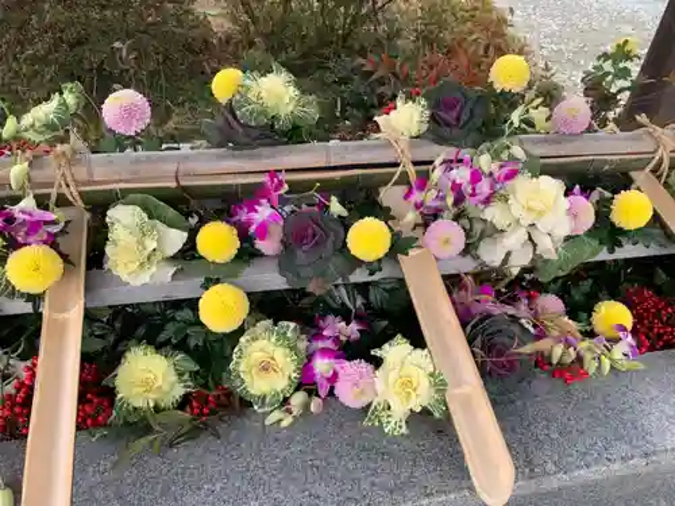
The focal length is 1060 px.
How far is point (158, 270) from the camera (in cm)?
150.1
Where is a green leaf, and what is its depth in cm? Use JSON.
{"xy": [158, 211], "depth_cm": 150.5}
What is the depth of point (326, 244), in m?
1.474
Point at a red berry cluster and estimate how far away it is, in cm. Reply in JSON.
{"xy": [93, 400], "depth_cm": 157.0}
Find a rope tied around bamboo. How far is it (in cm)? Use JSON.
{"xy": [65, 176], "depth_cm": 149.2}
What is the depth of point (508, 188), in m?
1.544
